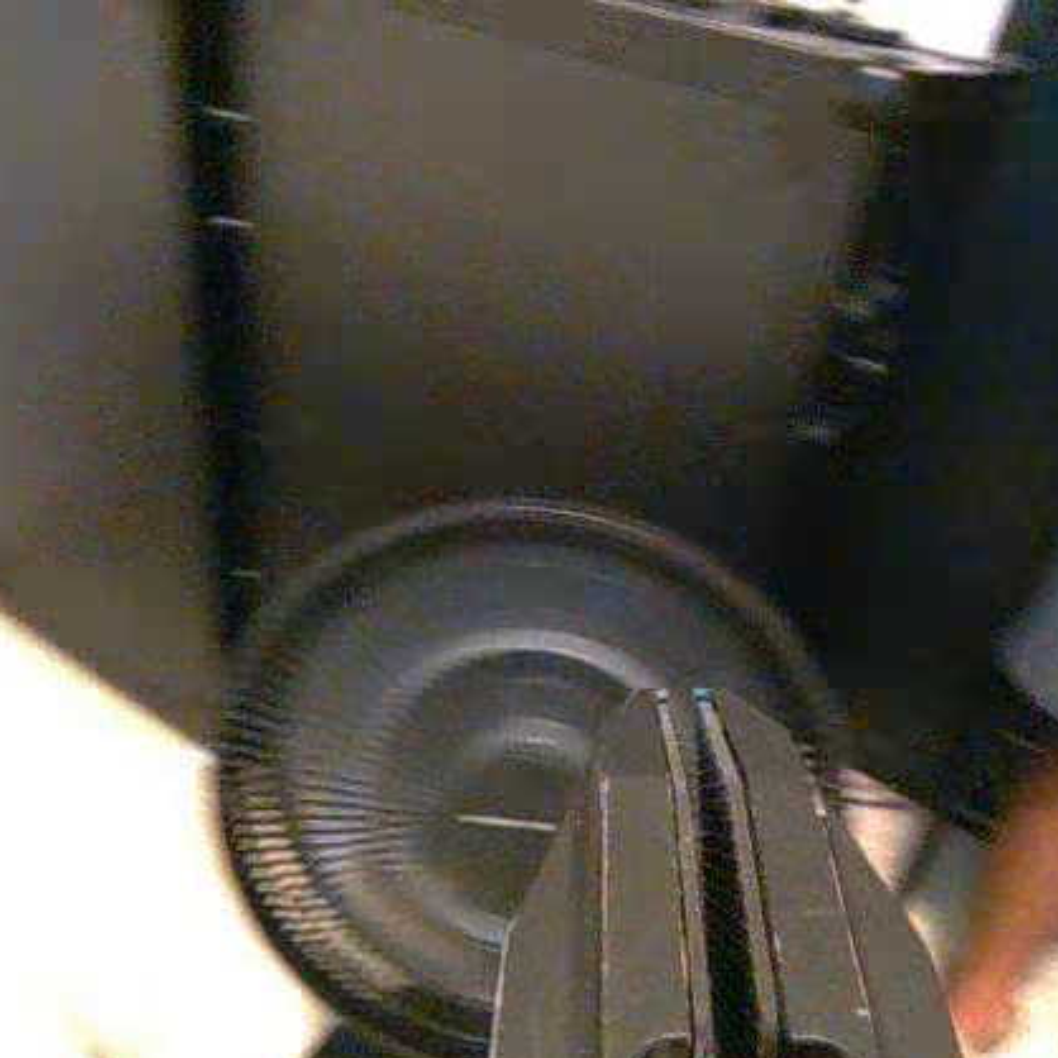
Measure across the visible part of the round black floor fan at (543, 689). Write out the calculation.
Actual size ≈ 30.4 cm
Edge pixels: (268, 931), (700, 552)
Apparent size = sqrt((700 - 268)^2 + (931 - 552)^2) = 575 px
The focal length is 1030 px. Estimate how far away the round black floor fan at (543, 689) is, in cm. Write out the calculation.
Depth = focal length * actual size / apparent size = 1030 * 30.4 / 575 = 54.5 cm
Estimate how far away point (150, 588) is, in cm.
98.9
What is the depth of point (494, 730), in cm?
53.8
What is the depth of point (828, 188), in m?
0.549
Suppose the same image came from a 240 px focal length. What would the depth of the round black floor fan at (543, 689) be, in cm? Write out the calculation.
Depth = focal length * actual size / apparent size = 240 * 30.4 / 575 = 12.7 cm
